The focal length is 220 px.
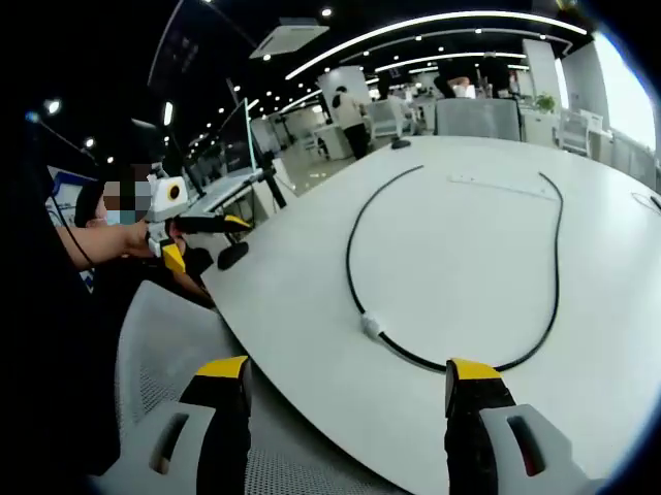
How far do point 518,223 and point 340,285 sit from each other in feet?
1.134

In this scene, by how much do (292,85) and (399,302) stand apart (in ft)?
20.740

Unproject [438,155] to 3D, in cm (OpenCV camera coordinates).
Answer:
(36.0, -37.2, 68.4)

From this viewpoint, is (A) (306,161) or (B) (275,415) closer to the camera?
(B) (275,415)

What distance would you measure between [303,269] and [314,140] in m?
4.475

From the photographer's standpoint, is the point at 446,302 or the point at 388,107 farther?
the point at 388,107

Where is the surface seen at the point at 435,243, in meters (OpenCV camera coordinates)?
(0.156, -0.020, 0.336)

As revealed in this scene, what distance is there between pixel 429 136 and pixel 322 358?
116.2 cm

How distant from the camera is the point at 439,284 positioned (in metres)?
0.272

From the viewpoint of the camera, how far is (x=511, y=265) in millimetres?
245

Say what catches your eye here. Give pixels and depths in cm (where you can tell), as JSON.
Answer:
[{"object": "gland", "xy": [371, 326], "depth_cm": 23.9}, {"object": "grey mesh chair", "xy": [156, 352]}]

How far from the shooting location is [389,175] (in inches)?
24.95

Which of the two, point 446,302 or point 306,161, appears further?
point 306,161

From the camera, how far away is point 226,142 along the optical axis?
2.275 ft

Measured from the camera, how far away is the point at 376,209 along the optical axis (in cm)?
48.6

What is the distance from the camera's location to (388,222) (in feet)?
1.406

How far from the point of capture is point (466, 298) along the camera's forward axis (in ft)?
0.784

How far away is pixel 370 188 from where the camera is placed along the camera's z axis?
598 mm
